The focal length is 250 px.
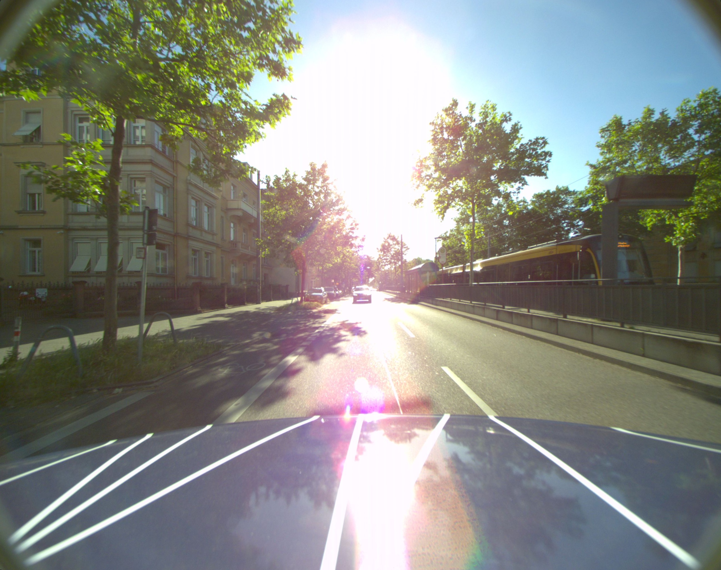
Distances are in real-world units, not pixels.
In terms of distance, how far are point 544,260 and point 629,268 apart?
9.60 feet

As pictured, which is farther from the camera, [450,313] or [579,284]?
[450,313]

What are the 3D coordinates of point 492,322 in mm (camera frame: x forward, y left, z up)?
(9808, -5047, -1340)

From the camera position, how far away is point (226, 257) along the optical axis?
25115mm

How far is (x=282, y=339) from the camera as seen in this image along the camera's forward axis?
861cm

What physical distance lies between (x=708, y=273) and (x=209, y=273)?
54660mm

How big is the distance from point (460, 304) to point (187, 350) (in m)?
12.0

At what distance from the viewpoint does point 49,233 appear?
1555 cm

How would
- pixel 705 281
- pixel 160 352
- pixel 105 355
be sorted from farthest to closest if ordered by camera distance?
pixel 705 281 > pixel 160 352 > pixel 105 355

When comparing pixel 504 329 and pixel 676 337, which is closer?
pixel 676 337

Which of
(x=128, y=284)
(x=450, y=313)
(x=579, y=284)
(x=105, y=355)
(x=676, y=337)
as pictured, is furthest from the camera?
(x=128, y=284)

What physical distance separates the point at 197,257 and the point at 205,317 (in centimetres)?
835

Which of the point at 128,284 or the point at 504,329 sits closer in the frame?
the point at 504,329

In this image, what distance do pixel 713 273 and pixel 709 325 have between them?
44525 mm

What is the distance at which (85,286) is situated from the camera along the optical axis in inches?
510

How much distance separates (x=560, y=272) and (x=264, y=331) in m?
13.5

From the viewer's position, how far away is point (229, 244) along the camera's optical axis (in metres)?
25.7

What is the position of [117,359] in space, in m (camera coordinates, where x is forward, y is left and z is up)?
(4.83, 4.65, -1.36)

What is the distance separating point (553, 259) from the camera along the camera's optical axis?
39.2ft

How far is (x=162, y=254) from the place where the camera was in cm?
1703

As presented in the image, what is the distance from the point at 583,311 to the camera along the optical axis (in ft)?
19.3

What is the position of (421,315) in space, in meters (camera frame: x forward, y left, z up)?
(14.58, -3.43, -1.59)

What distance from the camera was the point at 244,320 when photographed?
13.0 meters
